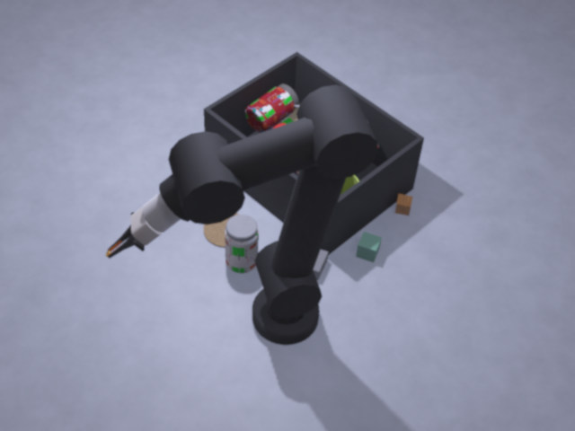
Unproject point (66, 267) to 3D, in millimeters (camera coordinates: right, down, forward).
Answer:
(-478, 111, 1975)

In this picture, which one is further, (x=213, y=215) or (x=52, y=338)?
(x=52, y=338)

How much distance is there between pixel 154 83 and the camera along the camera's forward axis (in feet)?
7.770

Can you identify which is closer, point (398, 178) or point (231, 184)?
point (231, 184)

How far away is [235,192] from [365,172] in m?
0.746

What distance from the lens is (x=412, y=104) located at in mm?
2357

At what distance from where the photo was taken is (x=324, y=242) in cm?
199.1

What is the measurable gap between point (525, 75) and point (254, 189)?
2.802 feet

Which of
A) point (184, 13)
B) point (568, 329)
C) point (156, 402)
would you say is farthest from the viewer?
point (184, 13)

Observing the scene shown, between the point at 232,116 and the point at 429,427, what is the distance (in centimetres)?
85.2

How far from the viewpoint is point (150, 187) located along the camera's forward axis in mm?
2135

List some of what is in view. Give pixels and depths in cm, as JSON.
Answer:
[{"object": "jar", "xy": [271, 108], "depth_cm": 211.7}]

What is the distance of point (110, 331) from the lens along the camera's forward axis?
187.3cm

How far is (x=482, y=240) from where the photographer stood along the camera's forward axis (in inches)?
81.55

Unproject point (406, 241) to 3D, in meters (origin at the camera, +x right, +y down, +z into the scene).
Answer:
(0.268, 0.060, 2.059)

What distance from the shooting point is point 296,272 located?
1732mm

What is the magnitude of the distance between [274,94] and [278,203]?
27.0cm

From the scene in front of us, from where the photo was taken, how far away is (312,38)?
8.254 feet
